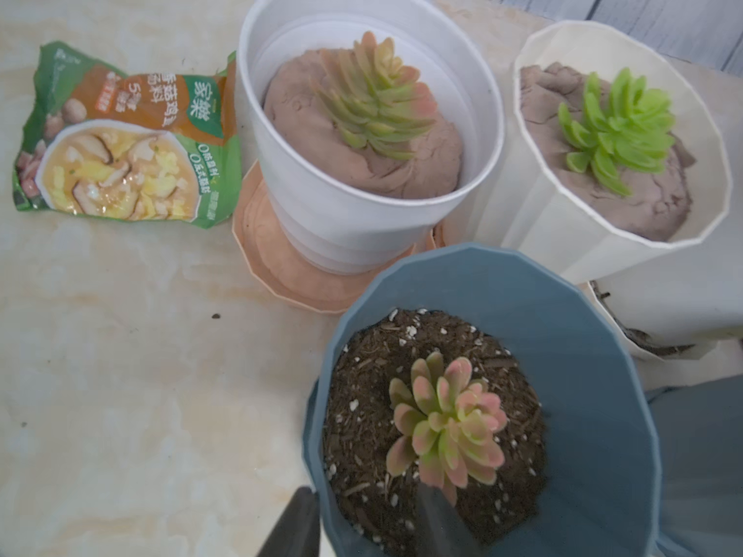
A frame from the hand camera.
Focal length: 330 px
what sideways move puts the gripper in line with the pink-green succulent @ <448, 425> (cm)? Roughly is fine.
4 right
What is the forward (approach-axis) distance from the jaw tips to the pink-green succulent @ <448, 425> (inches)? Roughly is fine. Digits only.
2
